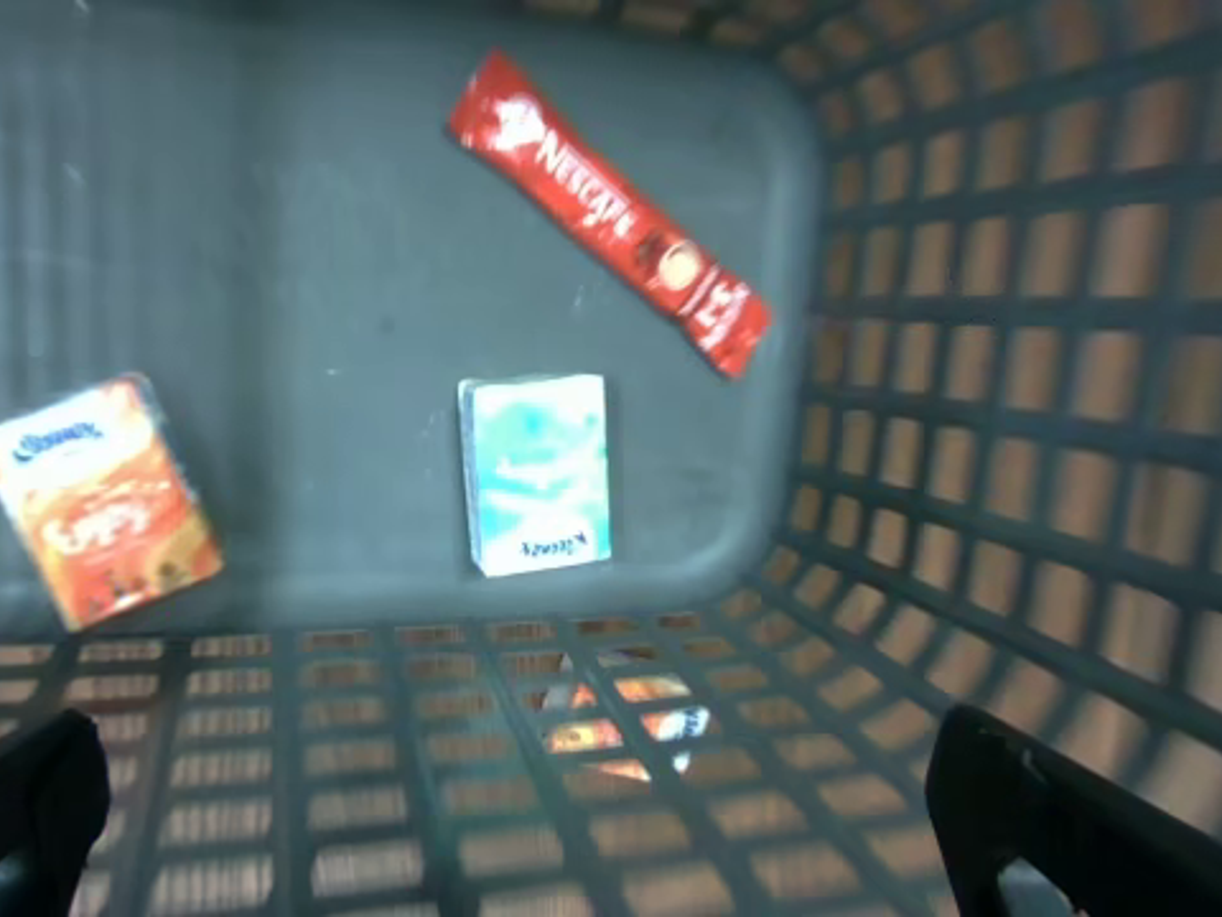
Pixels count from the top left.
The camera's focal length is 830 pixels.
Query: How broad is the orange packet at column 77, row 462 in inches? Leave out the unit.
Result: 2.1
